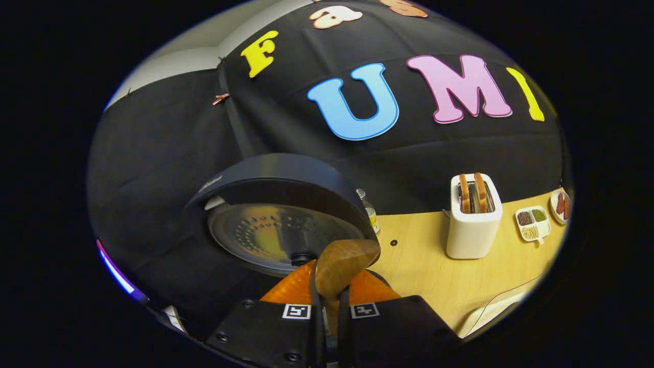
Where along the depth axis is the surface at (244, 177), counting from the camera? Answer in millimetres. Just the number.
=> 102
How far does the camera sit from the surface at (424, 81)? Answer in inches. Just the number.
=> 13.9
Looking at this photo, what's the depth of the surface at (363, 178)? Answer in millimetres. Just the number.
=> 640
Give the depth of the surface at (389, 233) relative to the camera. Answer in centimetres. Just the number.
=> 55.3
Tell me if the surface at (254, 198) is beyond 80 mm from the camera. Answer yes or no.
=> yes
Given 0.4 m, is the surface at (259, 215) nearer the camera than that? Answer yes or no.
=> yes
